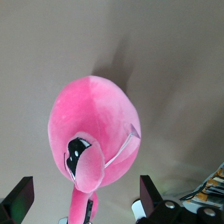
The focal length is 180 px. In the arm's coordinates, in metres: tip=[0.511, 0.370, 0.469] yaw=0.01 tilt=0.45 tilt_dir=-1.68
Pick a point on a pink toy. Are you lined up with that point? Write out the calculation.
Pink toy: at (93, 121)
Going straight down, the gripper lands at: (89, 152)
Gap right in the picture ≈ 0.001 m
Gap up in the picture ≈ 0.008 m
Picture right, in the arm's axes = (cos(yaw), sin(yaw)) = (cos(0.01), sin(0.01)) = (1.000, 0.010)
Picture up, in the arm's axes = (-sin(yaw), cos(yaw)) = (-0.010, 1.000)
Move = gap right × picture right + gap up × picture up = 0.001 × (1.000, 0.010) + 0.008 × (-0.010, 1.000) = (0.001, 0.008) m
Goal = tip + move = (0.511, 0.370) + (0.001, 0.008) = (0.512, 0.378) m
Distance to move = √(0.001² + 0.008²) = 0.008 m
Lined up (within 0.02 m)? 0.008 < 0.02, so yes
